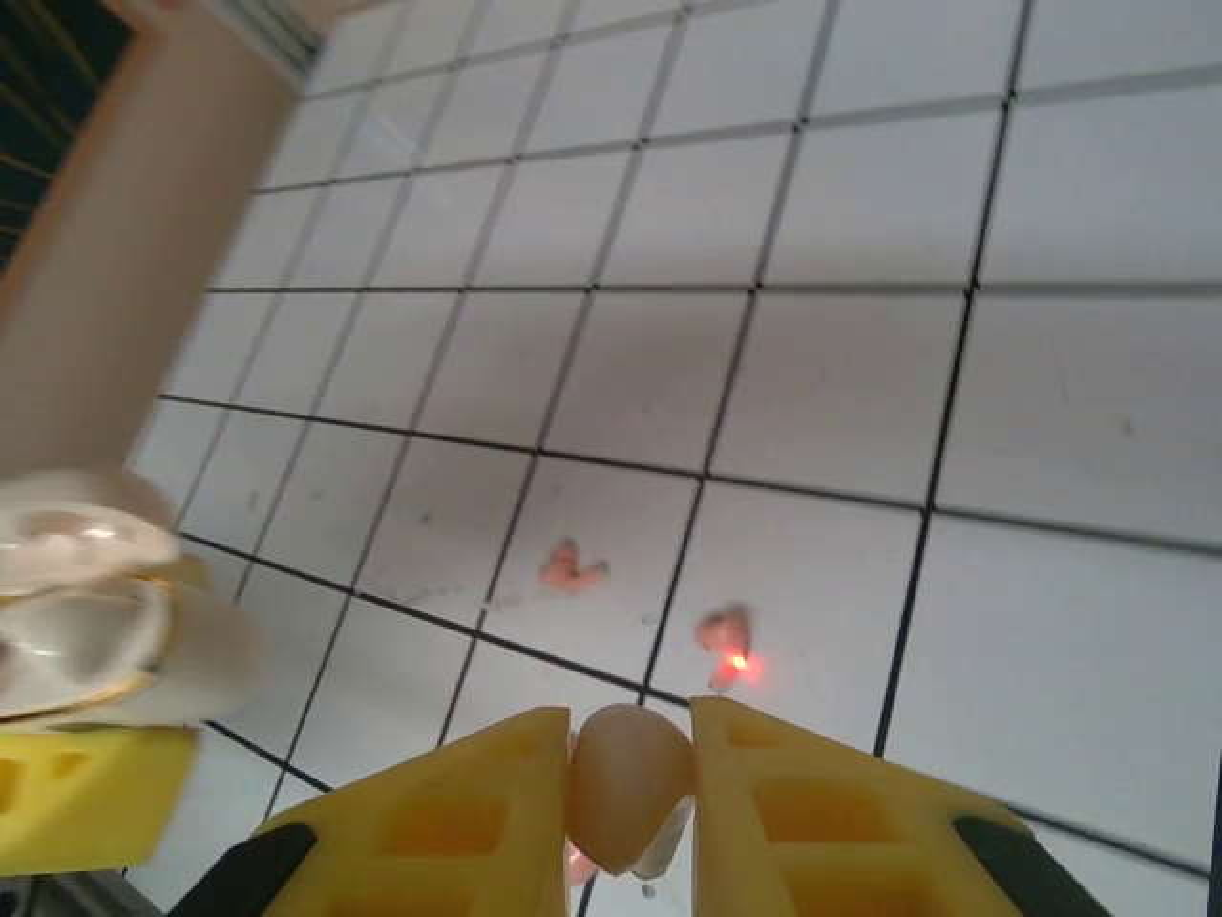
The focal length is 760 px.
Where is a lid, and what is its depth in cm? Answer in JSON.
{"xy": [73, 526], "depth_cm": 12.4}
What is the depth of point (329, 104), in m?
0.66
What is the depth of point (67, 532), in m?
0.12
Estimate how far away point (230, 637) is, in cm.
13.6
